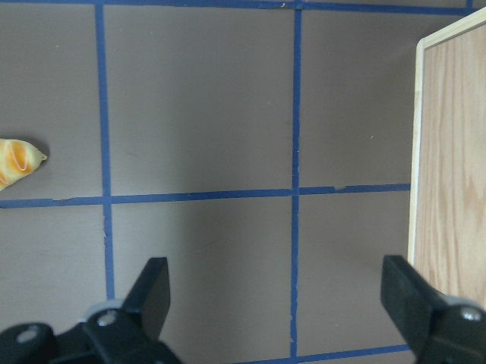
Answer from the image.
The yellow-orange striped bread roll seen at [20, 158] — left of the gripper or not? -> yes
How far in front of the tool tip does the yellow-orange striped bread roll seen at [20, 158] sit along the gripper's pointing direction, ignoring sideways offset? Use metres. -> Roughly 0.235m.
